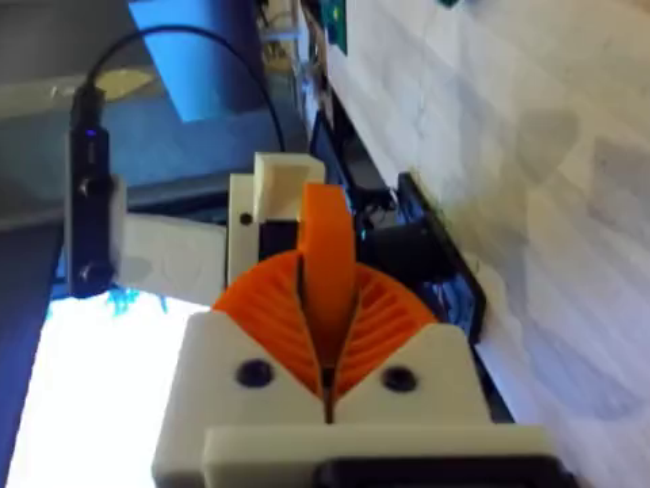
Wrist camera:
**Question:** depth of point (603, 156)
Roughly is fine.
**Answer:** 24 cm.

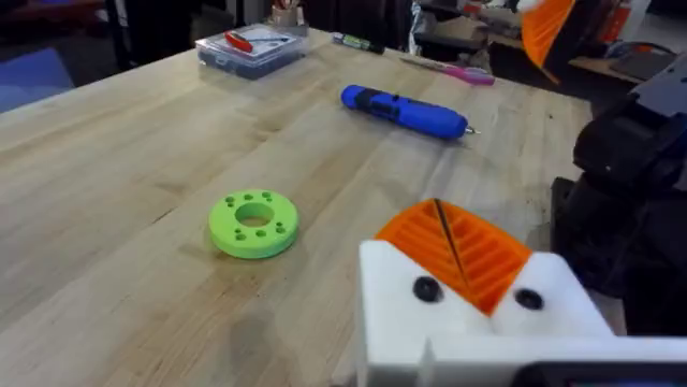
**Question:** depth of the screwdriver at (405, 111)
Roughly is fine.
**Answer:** 61 cm.

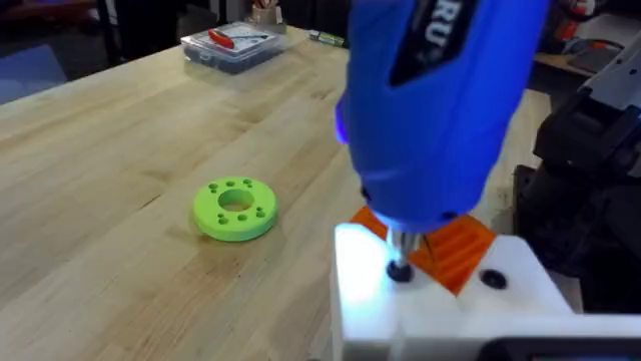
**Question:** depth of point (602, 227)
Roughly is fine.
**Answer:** 38 cm.

